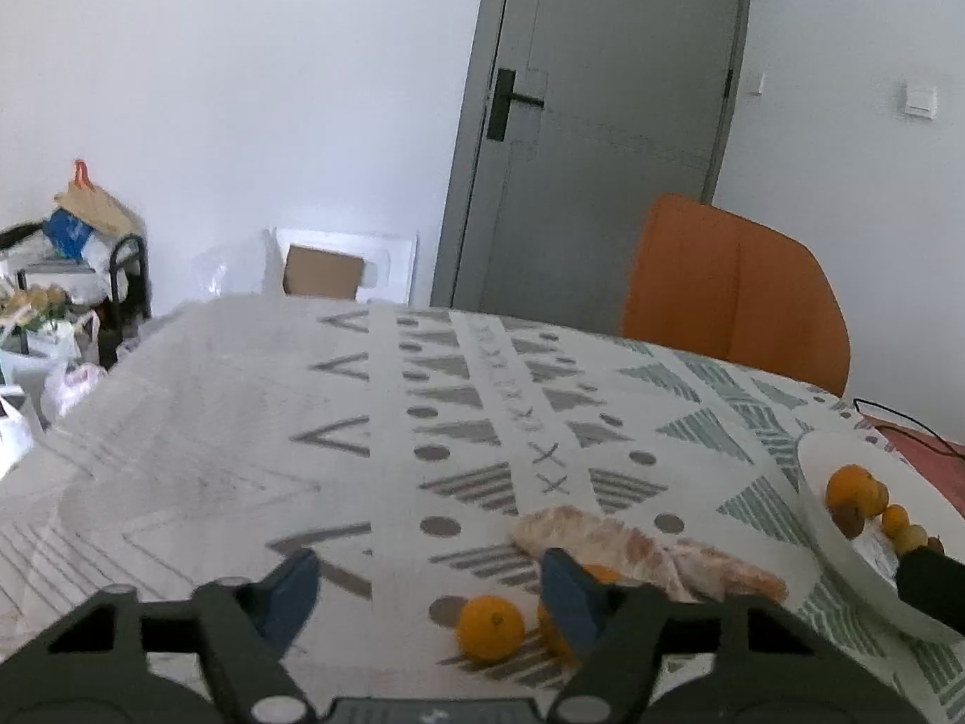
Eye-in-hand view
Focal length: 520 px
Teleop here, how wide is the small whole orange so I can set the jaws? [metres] 0.025
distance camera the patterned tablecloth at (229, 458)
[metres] 0.253
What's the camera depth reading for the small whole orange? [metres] 0.175
